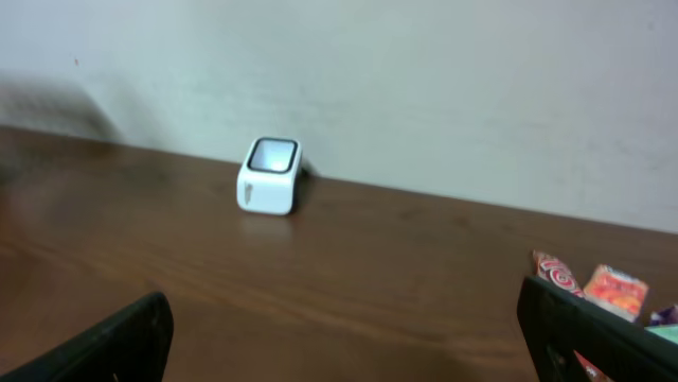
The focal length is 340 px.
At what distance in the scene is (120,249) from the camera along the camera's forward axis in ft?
1.465

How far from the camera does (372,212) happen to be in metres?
0.579

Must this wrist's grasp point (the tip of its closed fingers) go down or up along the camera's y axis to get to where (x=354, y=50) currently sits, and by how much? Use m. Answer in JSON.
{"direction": "up", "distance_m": 0.258}

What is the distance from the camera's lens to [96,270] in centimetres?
41.2

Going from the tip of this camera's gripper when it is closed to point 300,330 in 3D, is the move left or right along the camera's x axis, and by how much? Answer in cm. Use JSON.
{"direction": "left", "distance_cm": 3.7}

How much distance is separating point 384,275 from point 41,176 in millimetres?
614

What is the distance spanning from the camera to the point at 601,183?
0.571 metres

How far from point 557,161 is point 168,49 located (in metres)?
0.704

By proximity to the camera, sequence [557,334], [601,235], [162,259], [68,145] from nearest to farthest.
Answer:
1. [557,334]
2. [162,259]
3. [601,235]
4. [68,145]

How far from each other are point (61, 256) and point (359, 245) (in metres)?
0.385

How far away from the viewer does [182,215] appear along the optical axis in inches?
20.72

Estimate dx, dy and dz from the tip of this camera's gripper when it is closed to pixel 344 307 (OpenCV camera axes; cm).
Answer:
(1.0, 9.9, 29.7)

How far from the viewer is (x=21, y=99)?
742 millimetres

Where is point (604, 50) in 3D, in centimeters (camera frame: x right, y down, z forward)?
(38.2, -19.8, 48.4)

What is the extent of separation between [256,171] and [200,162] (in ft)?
0.752

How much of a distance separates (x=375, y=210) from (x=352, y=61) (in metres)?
0.249

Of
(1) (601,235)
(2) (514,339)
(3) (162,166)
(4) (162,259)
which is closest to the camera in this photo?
(2) (514,339)

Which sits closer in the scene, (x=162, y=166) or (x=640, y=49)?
(x=640, y=49)

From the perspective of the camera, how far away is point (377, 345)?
351mm

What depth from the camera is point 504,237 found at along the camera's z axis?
54.4 cm

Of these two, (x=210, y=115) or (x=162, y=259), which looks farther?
(x=210, y=115)

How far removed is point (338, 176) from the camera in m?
0.666

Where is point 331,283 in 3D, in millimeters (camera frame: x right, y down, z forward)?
(-6, 116, 423)

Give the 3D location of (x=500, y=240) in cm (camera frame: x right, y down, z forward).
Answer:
(25.7, 7.9, 53.4)

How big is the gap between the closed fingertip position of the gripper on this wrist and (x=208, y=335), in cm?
30.3

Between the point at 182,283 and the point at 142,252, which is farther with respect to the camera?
the point at 142,252

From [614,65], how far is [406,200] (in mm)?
364
